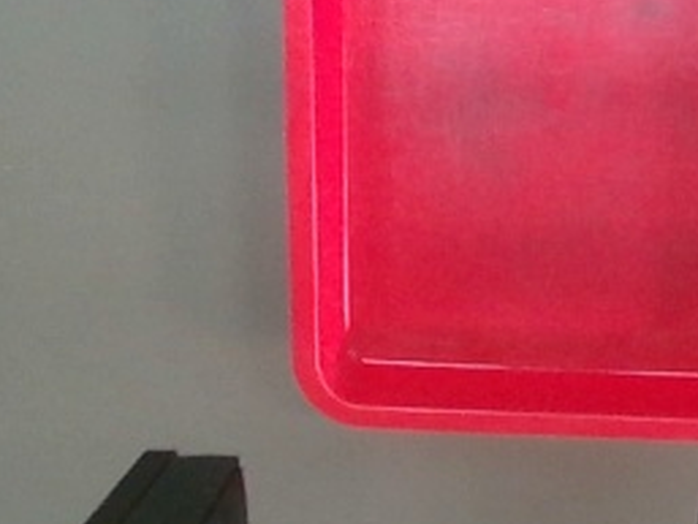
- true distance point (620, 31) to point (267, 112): 18.9 centimetres.
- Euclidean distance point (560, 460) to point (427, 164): 18.6 centimetres.
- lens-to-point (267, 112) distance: 56.3 centimetres.
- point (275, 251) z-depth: 58.9 centimetres.
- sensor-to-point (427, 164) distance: 55.2 centimetres.
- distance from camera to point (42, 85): 58.3 centimetres.
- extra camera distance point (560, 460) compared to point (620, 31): 8.8 centimetres.
